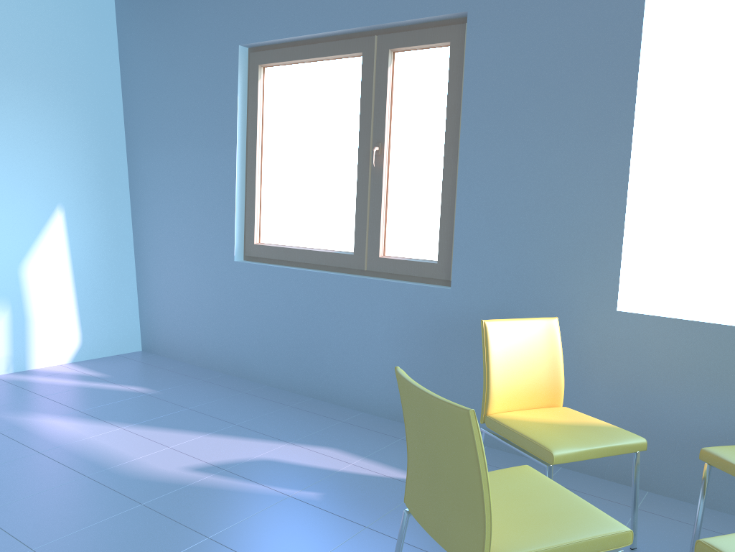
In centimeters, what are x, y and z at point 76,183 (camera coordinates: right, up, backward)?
(-188, 59, -410)

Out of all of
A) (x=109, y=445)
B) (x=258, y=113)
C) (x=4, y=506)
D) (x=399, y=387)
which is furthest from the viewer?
(x=258, y=113)

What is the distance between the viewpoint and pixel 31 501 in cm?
225

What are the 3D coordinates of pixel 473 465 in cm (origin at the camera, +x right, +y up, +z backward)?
(22, -39, -132)

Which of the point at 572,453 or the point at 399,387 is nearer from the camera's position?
the point at 399,387

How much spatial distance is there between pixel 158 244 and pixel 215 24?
1.46m

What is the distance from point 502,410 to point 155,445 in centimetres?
152

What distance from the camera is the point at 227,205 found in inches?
152

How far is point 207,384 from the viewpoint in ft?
12.2

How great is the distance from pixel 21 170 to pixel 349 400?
2.40 metres

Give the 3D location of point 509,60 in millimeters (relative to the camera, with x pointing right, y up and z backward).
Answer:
(618, 937, -2775)

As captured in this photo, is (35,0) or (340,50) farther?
(35,0)

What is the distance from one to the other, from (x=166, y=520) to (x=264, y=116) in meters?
2.40

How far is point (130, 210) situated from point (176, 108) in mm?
824

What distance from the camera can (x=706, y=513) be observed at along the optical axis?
2395mm

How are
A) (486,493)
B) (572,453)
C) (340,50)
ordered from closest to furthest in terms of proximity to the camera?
1. (486,493)
2. (572,453)
3. (340,50)

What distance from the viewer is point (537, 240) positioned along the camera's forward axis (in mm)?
2754

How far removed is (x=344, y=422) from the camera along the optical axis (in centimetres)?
321

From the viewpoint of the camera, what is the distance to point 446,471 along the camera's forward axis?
4.63ft

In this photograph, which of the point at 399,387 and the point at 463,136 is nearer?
the point at 399,387

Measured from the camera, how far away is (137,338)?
443 centimetres

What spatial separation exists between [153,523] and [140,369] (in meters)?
2.00

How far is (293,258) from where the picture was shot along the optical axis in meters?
3.65
